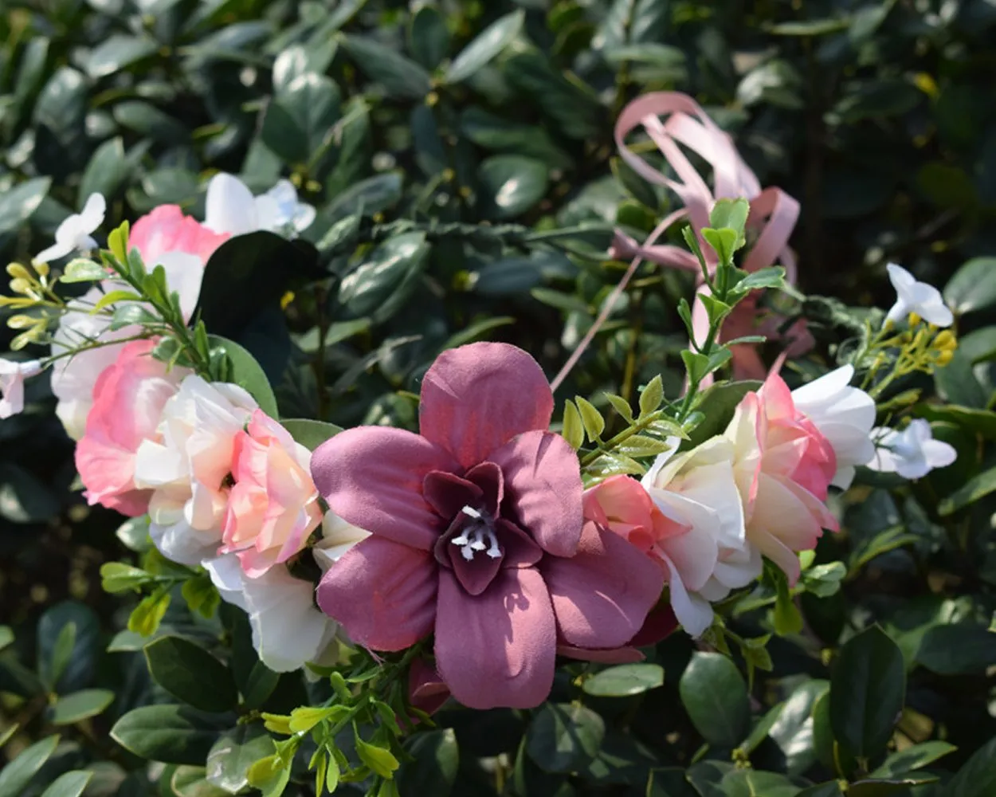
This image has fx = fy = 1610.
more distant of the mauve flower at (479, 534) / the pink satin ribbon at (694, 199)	pink satin ribbon
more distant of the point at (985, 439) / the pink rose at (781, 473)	point at (985, 439)
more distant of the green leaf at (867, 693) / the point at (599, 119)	point at (599, 119)
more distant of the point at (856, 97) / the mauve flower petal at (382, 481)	point at (856, 97)
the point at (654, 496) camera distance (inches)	17.4
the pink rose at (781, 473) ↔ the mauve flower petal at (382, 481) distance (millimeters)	114
